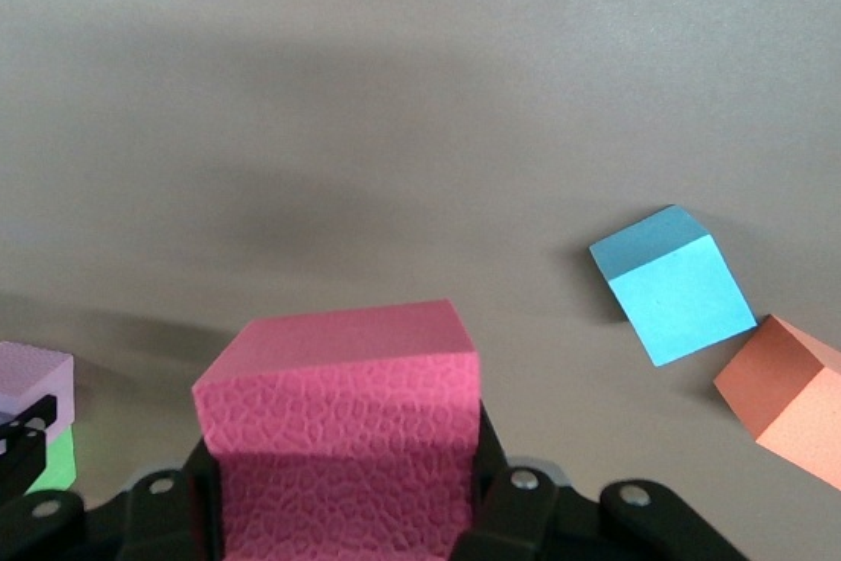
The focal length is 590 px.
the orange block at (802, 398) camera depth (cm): 32.1
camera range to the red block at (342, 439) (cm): 12.3
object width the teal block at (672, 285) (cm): 5.8
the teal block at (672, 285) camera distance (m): 0.317
